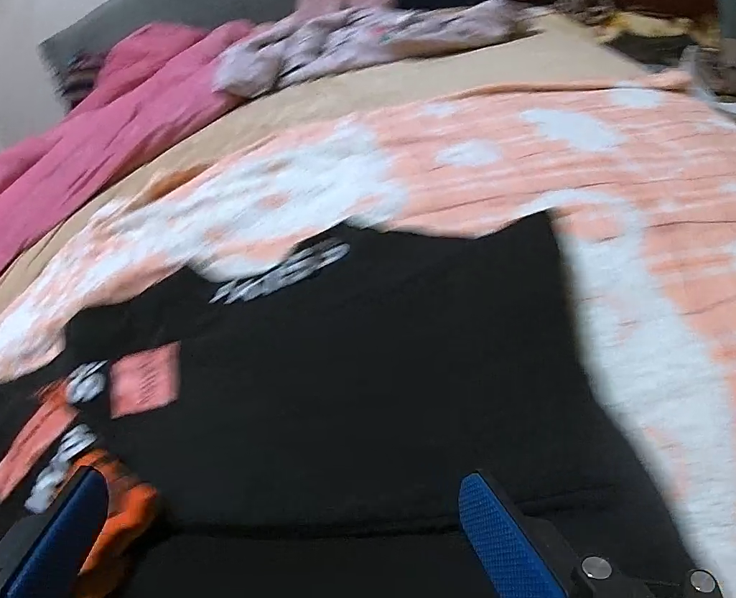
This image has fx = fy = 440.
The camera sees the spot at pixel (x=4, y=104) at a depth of 184.1 cm.
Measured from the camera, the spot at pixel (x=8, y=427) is 21.4 cm away.
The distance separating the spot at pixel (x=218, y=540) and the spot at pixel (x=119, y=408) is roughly 12.1 cm.
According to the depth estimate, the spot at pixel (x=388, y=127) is 49.9 cm from the camera.
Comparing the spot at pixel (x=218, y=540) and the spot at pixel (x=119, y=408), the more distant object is the spot at pixel (x=119, y=408).
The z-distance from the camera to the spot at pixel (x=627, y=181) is 30.8 cm.
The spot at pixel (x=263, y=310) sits 27.2 cm from the camera.
